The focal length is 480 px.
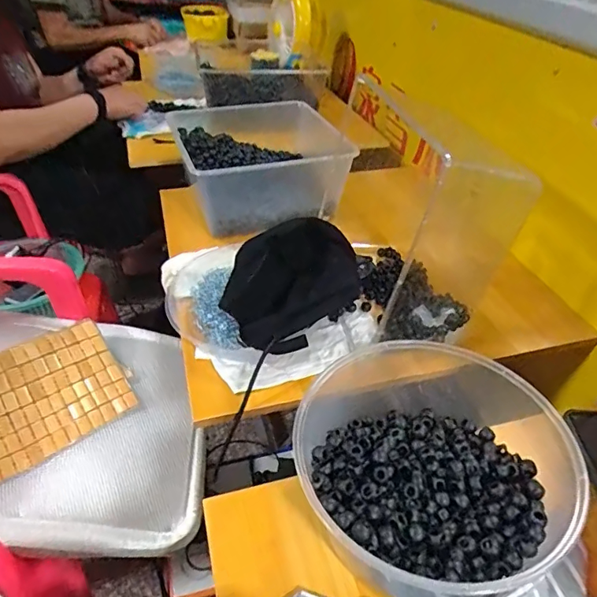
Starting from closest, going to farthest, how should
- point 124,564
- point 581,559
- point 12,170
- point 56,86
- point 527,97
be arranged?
point 581,559 < point 527,97 < point 124,564 < point 12,170 < point 56,86

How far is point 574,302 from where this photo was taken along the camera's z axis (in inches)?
30.23

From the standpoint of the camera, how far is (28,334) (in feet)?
2.78

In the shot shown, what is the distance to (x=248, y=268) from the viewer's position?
1.978ft

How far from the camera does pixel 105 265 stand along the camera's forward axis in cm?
157.3

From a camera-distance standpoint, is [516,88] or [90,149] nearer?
[516,88]

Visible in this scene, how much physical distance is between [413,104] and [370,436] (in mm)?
887

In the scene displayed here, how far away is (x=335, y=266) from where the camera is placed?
61.0 centimetres

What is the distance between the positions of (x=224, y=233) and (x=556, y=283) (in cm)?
58.6

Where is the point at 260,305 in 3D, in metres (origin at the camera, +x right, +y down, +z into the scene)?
(-0.049, 0.009, 0.612)

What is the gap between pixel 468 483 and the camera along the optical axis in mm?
426

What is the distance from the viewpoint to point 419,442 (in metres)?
0.46

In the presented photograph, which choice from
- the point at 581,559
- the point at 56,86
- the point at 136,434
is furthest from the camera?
the point at 56,86

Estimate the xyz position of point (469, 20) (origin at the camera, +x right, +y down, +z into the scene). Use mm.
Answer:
(317, -516, 891)

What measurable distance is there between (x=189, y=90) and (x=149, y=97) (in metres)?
0.18

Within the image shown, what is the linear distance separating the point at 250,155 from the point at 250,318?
0.48 metres

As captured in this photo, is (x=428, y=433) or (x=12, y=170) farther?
(x=12, y=170)

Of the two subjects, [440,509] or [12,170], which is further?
[12,170]

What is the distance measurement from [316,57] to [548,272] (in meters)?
0.94

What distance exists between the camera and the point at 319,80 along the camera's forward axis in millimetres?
1137

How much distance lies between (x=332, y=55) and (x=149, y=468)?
128.3cm

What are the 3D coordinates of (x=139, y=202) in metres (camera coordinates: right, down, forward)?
(-0.377, -0.229, 1.142)

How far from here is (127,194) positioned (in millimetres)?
1108
